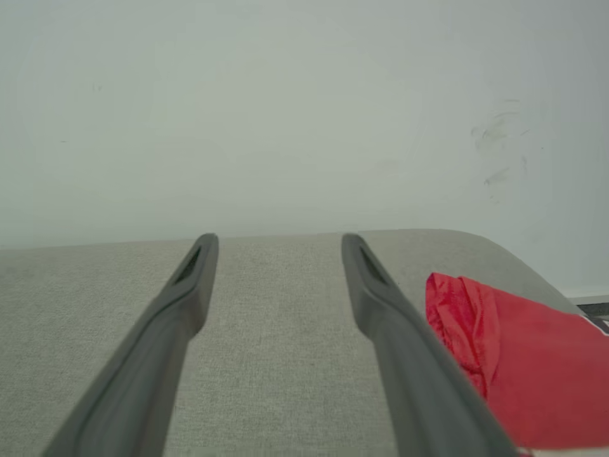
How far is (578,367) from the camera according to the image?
0.224m

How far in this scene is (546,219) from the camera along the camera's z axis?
2.241 feet

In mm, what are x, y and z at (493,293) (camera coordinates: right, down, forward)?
(165, 57, 286)

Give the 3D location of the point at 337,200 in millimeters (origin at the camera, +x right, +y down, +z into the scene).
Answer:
(66, -58, 652)

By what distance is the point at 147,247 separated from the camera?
481 millimetres

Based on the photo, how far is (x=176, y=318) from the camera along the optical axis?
7.3 cm

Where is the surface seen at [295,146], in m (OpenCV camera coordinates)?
(-0.019, -0.159, 0.605)

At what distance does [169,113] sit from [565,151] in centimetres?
76.6

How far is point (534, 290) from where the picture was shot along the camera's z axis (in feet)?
1.187

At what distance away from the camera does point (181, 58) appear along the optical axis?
21.07 inches

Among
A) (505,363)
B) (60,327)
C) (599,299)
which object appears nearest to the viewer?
(505,363)

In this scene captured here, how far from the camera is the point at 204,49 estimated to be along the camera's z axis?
1.744 feet

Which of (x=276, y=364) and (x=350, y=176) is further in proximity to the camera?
(x=350, y=176)

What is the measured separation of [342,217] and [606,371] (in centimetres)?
48.1

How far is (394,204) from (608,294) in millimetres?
574

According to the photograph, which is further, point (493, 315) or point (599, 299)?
point (599, 299)

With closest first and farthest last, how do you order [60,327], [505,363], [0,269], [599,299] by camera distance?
[505,363], [60,327], [0,269], [599,299]

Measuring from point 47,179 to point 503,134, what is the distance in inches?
36.79

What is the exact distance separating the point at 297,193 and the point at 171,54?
34.8 cm

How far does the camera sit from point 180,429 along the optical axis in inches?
8.26

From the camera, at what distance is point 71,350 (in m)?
0.271

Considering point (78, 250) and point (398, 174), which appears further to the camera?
point (398, 174)

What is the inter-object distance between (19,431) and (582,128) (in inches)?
35.57
